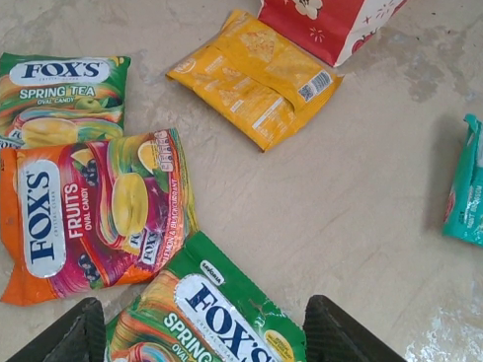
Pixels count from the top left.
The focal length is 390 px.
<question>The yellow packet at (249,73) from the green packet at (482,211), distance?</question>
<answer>0.25 m</answer>
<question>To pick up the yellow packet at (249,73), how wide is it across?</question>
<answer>0.13 m</answer>
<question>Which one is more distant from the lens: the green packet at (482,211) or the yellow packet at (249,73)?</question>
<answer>The yellow packet</answer>
